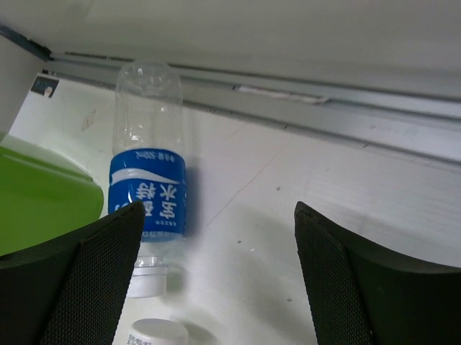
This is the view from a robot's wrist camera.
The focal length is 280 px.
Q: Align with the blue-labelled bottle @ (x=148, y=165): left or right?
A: left
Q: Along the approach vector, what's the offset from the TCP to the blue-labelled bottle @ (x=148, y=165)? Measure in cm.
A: 6.7
